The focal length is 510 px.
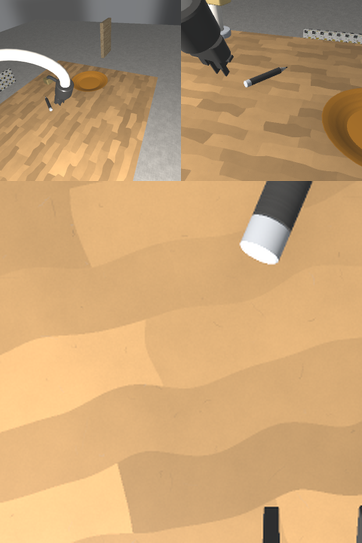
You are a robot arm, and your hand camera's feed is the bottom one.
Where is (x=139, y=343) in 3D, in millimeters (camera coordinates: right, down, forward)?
(-17, -8, 229)

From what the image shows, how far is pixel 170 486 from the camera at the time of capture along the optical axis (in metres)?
0.221

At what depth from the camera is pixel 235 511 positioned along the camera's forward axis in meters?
0.215

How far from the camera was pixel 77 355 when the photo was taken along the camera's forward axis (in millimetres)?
233

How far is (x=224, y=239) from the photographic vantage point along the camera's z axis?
22.8 centimetres

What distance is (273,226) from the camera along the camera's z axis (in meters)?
0.207

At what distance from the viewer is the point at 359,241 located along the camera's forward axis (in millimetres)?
218

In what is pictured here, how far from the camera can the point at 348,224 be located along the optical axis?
22.0 centimetres

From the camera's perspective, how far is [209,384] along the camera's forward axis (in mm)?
223

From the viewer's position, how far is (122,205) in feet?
0.776
